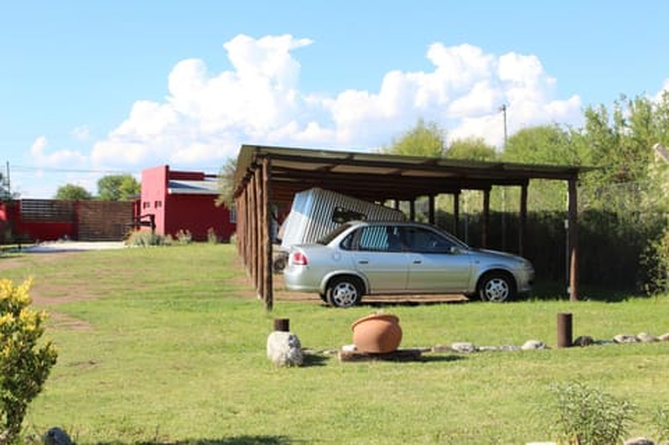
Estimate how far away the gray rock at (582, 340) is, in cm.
1010.2
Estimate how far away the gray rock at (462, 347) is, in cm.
979.7
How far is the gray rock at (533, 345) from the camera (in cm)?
990.6
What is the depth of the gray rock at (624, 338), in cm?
1033.6
